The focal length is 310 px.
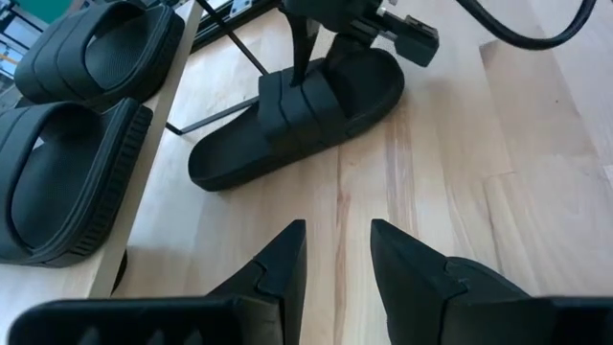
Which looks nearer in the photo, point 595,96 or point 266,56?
point 595,96

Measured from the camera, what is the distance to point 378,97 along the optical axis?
0.948ft

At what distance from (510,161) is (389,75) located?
0.422 ft

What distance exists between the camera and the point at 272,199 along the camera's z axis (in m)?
0.331

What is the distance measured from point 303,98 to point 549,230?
0.698 feet

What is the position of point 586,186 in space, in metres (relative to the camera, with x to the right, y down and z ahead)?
(0.177, 0.007, 0.196)

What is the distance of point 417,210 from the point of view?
9.70 inches

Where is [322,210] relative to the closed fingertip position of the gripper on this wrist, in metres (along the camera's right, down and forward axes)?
(0.002, 0.013, 0.183)

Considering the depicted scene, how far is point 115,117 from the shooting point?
173mm

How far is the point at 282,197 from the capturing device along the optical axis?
0.326m

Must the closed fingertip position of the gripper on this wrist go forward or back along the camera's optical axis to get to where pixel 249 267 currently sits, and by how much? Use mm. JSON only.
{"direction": "back", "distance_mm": 39}

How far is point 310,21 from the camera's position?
256mm

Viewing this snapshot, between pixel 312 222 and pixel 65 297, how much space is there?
7.36 inches

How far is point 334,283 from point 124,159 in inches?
7.00

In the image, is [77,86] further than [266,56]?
No

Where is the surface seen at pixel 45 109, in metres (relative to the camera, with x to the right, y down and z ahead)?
(-0.160, -0.040, 0.187)

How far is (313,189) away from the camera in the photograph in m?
0.309

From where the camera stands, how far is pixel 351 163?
30.0cm

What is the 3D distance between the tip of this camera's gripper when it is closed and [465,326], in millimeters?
59

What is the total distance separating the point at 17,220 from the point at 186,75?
1.543 ft

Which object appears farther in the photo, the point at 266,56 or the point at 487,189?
the point at 266,56

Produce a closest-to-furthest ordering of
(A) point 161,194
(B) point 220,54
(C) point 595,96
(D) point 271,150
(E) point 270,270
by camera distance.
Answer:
(E) point 270,270
(C) point 595,96
(D) point 271,150
(A) point 161,194
(B) point 220,54

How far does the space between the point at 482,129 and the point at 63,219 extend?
29.2 centimetres

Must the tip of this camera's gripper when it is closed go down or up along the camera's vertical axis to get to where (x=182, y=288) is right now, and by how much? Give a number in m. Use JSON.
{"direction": "down", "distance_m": 0.106}

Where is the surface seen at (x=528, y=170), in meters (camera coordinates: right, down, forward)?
(0.156, -0.004, 0.218)

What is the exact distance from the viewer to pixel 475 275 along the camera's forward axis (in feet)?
0.220

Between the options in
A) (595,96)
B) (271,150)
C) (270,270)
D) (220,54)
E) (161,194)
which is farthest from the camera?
(220,54)
